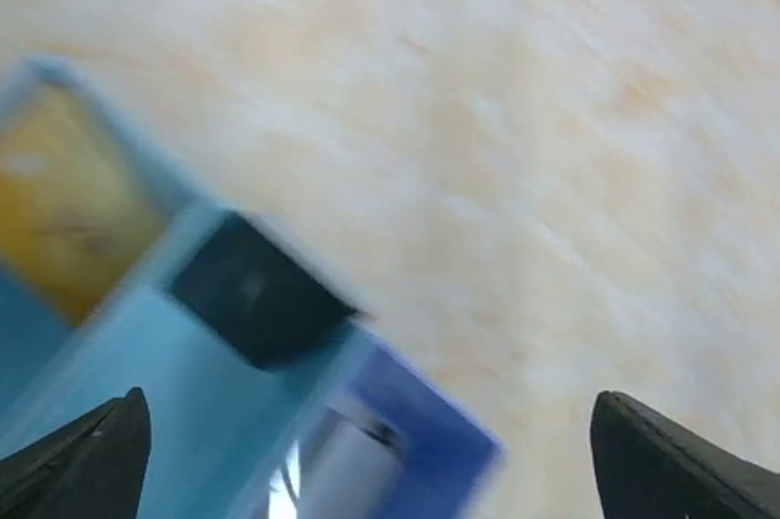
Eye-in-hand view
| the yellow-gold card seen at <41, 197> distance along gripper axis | 11.9 centimetres |
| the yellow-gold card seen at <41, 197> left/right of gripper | Left |
